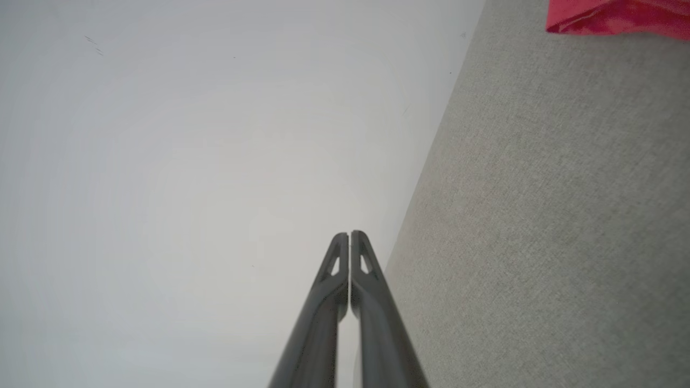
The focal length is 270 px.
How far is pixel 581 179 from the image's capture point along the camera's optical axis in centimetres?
15.5

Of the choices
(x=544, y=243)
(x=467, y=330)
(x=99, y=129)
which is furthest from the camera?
(x=99, y=129)

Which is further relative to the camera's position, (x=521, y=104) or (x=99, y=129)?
(x=99, y=129)

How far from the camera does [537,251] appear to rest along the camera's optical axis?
6.96 inches

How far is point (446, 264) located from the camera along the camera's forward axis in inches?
11.24

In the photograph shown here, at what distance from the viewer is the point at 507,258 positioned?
7.93 inches

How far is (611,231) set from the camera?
135 mm

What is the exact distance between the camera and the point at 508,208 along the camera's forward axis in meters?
0.210

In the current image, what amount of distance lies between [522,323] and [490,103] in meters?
0.197

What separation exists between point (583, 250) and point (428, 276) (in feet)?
0.621

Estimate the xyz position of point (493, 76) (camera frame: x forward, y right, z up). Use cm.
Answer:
(26.4, 15.0, 11.7)

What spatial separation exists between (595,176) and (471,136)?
0.146m

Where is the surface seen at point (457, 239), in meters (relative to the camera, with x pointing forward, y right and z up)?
(0.270, 0.115, -0.047)

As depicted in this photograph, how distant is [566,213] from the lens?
0.161m

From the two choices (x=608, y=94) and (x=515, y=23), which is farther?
(x=515, y=23)

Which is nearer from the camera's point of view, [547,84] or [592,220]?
[592,220]

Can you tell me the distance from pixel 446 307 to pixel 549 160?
17.0 centimetres

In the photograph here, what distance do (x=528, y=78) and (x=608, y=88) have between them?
0.074 m

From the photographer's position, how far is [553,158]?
0.176 meters

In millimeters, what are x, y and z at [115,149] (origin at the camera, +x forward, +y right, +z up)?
(478, -420, 81)

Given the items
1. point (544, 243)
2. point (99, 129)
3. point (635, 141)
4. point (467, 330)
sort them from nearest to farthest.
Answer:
point (635, 141) → point (544, 243) → point (467, 330) → point (99, 129)

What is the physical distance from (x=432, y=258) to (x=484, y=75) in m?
0.213

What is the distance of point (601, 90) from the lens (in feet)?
0.491
